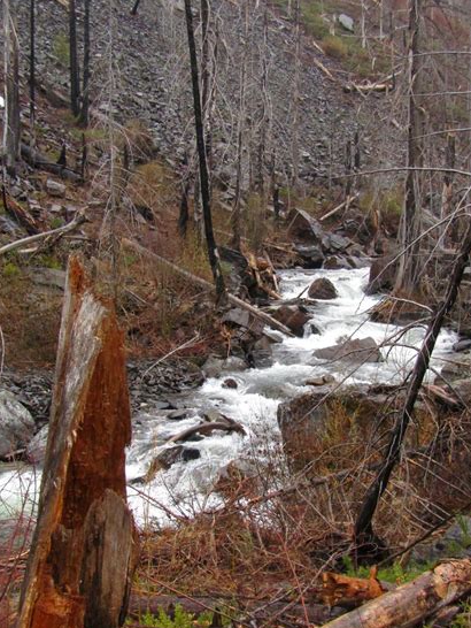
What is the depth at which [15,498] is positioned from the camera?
6.91 metres

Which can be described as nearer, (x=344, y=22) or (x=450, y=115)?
(x=450, y=115)

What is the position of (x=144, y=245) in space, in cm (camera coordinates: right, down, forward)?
(-200, -150, 1464)

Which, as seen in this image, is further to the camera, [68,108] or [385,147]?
[68,108]

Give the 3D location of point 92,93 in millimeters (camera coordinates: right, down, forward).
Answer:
(-5679, -8737, 26623)

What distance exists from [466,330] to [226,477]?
309 inches

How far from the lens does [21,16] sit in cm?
2822

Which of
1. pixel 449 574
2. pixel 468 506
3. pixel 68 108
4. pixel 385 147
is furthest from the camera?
pixel 68 108

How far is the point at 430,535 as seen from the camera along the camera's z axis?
4.45 meters

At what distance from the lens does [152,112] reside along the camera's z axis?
27.1m

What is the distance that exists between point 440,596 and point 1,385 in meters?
8.11

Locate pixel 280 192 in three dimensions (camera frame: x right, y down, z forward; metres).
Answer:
(1.81, -4.84, 26.58)

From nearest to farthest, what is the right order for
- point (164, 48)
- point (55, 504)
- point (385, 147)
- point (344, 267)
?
point (55, 504) → point (385, 147) → point (344, 267) → point (164, 48)

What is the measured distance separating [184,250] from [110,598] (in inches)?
499

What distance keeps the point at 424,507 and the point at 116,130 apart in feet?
29.6

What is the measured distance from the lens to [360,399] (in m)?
7.63

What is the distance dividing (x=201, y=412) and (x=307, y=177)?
2065 cm

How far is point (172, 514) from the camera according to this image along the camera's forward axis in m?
5.21

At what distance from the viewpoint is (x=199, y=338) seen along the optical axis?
1256 centimetres

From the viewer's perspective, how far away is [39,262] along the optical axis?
13.4m

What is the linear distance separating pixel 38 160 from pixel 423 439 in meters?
15.6

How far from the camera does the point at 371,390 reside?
24.2 feet
